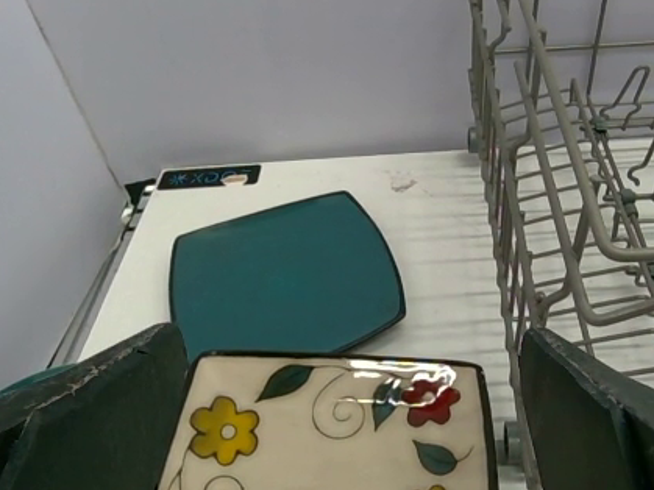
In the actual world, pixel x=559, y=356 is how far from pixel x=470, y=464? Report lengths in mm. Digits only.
286
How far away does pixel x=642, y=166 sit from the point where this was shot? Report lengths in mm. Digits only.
549
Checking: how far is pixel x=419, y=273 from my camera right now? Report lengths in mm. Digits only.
518
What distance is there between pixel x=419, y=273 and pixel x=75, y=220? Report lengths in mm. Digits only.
344
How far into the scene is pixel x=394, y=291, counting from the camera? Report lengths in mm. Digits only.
483
